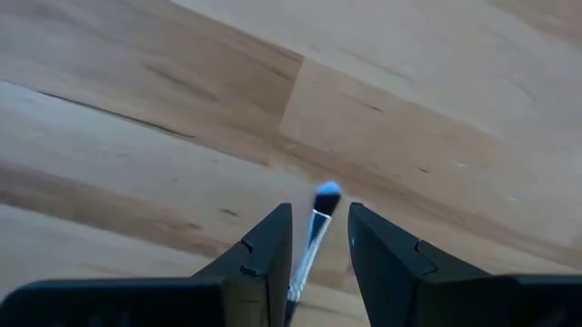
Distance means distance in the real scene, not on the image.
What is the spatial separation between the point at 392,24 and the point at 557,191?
0.380ft

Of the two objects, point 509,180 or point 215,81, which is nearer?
point 215,81

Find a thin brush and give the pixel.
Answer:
(314,232)

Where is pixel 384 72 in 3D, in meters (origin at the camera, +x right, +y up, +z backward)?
(0.034, 0.036, -0.116)

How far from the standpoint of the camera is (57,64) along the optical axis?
3.92 inches

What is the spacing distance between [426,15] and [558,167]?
98 mm

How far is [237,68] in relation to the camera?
108 millimetres

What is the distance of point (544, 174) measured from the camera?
138 millimetres

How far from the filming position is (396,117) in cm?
12.1

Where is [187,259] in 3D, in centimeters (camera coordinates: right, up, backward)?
(-4.6, -4.0, -12.3)

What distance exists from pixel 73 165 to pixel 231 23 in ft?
0.26

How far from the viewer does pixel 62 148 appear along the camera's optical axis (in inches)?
4.17

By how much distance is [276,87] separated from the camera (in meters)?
0.11

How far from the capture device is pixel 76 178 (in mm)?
109

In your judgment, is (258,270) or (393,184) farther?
(393,184)

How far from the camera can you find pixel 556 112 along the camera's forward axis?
131 mm

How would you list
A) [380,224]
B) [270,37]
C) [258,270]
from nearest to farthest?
[258,270], [380,224], [270,37]

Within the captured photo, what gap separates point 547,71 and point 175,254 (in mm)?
177
